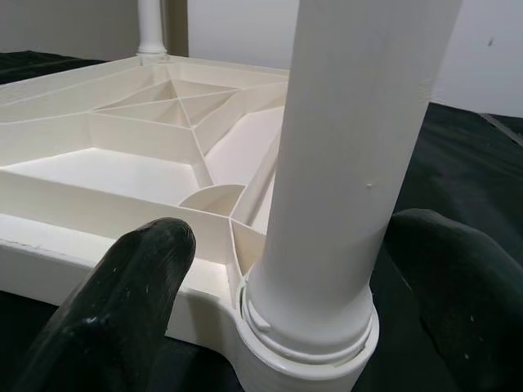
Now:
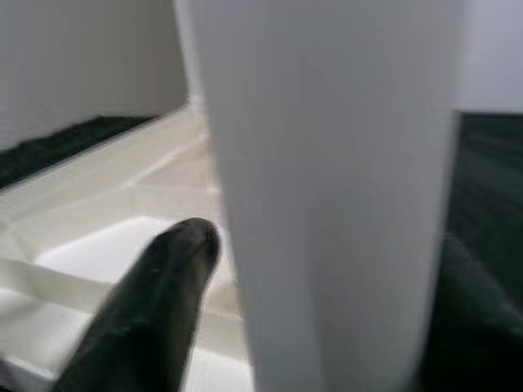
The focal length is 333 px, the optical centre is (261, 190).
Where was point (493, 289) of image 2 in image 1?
on the gripper
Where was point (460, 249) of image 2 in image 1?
on the gripper
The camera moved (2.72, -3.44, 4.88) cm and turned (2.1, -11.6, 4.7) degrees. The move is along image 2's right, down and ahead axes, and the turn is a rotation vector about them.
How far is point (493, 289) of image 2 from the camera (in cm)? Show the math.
Match in image 1: it moves with the camera, so can't triangulate
Depth by eye ≈ 6.0 cm
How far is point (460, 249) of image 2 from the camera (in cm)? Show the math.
Match in image 1: it moves with the camera, so can't triangulate
Depth by eye ≈ 6.7 cm
